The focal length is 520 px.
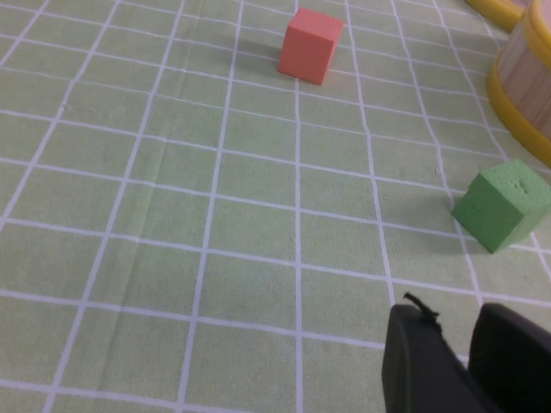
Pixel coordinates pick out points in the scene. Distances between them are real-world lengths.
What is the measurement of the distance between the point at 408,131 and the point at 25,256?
25.8 cm

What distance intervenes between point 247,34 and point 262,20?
1.15 inches

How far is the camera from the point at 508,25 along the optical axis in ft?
1.700

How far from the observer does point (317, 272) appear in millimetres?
260

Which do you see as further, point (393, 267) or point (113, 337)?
point (393, 267)

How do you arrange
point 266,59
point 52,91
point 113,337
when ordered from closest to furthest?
1. point 113,337
2. point 52,91
3. point 266,59

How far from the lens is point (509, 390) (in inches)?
4.06

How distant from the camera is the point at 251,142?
32.0 centimetres

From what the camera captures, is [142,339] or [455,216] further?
[455,216]

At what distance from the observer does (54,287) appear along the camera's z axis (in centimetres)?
22.0

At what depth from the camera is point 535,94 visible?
1.221ft

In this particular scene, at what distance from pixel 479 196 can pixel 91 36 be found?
27.6cm

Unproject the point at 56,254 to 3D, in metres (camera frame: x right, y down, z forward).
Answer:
(-0.100, 0.022, 0.232)

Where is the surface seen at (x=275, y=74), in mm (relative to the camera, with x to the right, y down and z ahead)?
(0, -97, 380)

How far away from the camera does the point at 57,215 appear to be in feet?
0.811

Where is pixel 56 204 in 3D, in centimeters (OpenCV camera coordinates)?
(-10.8, -0.1, 25.2)

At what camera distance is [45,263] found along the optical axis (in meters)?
0.227

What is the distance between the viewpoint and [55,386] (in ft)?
0.626

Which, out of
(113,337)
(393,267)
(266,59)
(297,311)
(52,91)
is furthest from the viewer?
(266,59)

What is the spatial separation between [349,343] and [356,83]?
224 millimetres

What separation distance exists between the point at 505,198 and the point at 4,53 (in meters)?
0.313

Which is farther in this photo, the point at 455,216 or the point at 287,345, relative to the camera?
the point at 455,216

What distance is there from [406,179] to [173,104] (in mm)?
155
